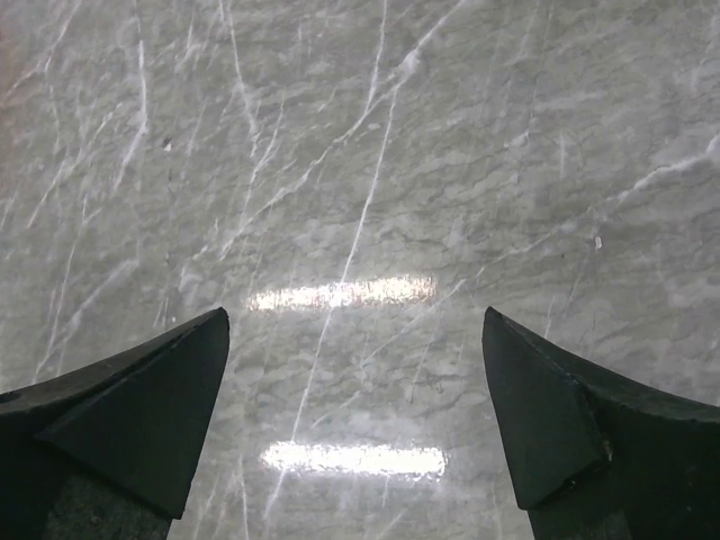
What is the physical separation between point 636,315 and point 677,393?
46mm

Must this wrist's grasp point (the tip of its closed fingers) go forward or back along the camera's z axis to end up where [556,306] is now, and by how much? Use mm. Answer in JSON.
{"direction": "forward", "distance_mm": 120}

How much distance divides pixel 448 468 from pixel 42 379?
394 mm

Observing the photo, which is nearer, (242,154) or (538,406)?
(538,406)

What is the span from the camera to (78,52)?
1.547 feet

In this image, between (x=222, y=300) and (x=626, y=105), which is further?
(x=222, y=300)

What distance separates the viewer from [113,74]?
0.447m

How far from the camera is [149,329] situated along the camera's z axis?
38.3 centimetres

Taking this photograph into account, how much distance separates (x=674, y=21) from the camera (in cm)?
26.7

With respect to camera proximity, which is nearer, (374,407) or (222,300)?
(374,407)

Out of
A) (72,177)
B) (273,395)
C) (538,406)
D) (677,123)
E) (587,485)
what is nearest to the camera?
(587,485)

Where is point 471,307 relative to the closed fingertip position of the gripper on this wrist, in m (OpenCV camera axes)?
(0.072, 0.007, 0.139)

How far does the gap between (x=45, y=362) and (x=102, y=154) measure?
0.692 ft

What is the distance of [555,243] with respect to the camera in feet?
0.902

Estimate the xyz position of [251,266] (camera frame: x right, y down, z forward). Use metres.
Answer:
(-0.094, -0.001, 0.354)

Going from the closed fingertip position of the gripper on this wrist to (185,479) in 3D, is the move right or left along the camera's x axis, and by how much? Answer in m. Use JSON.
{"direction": "left", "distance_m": 0.043}

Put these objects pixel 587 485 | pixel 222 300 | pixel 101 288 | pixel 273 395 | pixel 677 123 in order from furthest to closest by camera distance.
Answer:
1. pixel 101 288
2. pixel 222 300
3. pixel 273 395
4. pixel 677 123
5. pixel 587 485

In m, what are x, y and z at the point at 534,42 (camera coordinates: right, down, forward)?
(0.112, -0.152, 0.296)

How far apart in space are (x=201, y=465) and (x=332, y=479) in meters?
0.114

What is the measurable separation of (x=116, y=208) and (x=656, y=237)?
1.445 feet

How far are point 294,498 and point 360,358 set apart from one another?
112mm

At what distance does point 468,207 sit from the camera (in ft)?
0.976

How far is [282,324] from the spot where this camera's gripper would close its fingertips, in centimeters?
19.8

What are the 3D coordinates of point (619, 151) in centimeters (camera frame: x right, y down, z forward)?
(15.3, -7.1, 26.9)

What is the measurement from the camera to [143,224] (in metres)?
0.403

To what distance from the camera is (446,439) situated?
282 mm

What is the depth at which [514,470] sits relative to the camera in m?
0.116
